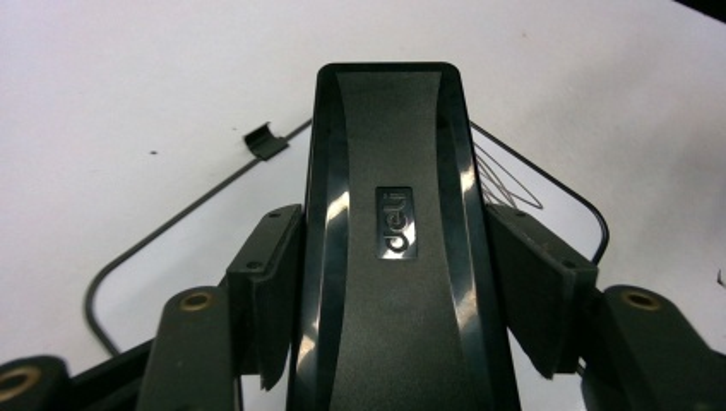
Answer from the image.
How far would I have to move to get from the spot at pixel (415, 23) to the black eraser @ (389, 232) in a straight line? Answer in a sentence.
The straight-line distance between the spot at pixel (415, 23) and the black eraser @ (389, 232) is 9.5 inches.
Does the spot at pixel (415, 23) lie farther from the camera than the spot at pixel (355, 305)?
Yes.
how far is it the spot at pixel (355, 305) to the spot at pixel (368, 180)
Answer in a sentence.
The direct distance between the spot at pixel (355, 305) and the spot at pixel (368, 180) works out to 1.2 inches.
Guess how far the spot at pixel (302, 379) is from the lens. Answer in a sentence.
Relative to the camera, the spot at pixel (302, 379) sits at a depth of 2.8 inches.
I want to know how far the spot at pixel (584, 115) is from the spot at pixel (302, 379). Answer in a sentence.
The distance of the spot at pixel (584, 115) from the spot at pixel (302, 379) is about 10.0 inches.
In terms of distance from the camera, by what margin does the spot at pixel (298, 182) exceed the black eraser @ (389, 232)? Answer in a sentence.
Along the optical axis, the spot at pixel (298, 182) is offset behind the black eraser @ (389, 232) by 4.2 inches.
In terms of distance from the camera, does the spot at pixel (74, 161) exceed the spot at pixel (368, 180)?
Yes.
